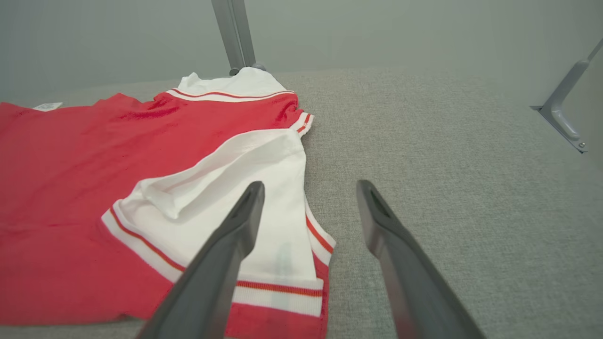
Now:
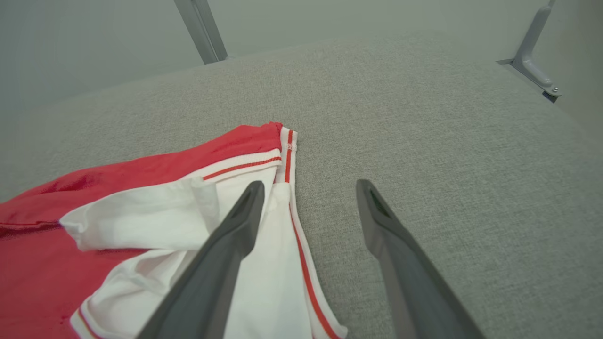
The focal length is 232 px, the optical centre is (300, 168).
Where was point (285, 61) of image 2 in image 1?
[327, 89]
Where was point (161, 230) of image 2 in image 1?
hidden
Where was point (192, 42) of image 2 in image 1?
[222, 43]
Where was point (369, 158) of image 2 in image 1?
[427, 232]
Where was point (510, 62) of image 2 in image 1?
[539, 109]
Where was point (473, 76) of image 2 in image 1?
[533, 143]
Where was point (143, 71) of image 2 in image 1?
[167, 64]
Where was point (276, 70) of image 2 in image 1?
[317, 98]
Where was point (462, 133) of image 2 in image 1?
[528, 214]
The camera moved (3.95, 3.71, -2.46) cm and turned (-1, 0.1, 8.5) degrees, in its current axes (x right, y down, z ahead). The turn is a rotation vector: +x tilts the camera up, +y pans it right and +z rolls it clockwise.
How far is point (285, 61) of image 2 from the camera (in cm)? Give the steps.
In image 1: (327, 89)
Lens distortion: small
Corrected for the turn = (327, 89) rotated by (1, -0.1, -8.5) degrees = (314, 81)
Disparity in x = 314 - 285 = 29 px
Pixels from centre = 314 - 300 = 14 px
Depth = (focal length * move right - pixels from centre * move ahead) / disparity = (232 * 3.95 - 14 * (-2.46)) / 29 = (916.4 - (-34.44)) / 29 = 950.84 / 29 = 32.8 cm
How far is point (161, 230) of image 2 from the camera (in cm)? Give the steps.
In image 1: hidden, so can't triangulate
Estimated depth ≈ 14.4 cm
